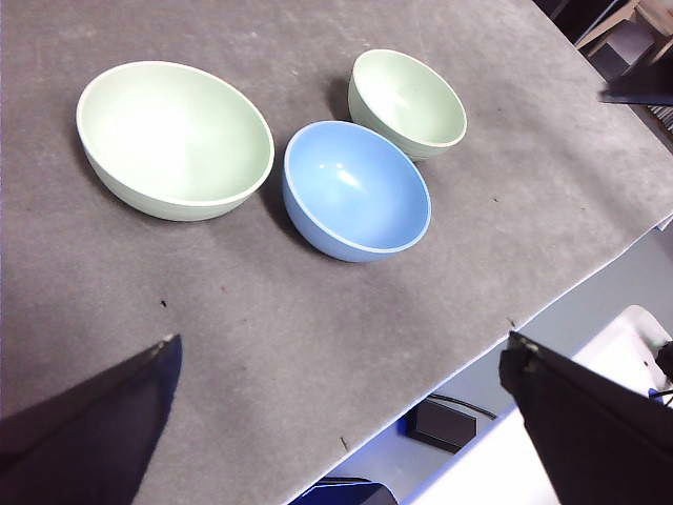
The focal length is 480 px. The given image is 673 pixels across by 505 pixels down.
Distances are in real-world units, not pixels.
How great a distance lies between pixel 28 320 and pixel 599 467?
31.9 centimetres

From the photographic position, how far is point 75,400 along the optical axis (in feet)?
0.304

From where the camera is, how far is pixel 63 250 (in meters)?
0.327

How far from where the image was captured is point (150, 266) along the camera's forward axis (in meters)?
0.347

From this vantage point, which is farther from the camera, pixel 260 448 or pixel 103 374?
pixel 260 448

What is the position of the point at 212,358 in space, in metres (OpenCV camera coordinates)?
(-0.091, 0.073, 0.332)

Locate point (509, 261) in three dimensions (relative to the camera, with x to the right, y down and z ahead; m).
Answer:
(0.181, 0.009, 0.523)

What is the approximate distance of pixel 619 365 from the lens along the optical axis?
51.5cm

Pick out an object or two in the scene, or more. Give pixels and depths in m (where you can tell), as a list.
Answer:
- blue bowl (357, 189): 0.464 m
- black box (442, 424)

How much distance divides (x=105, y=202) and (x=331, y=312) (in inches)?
7.57

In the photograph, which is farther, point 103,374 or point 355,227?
point 355,227

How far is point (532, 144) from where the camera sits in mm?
680

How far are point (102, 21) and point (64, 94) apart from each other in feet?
0.349

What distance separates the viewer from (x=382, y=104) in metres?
0.573

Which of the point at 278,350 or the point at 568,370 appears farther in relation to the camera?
the point at 278,350

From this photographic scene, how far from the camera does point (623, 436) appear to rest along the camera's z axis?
82mm

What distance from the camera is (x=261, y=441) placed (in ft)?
1.039

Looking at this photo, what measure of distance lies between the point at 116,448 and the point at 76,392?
14mm
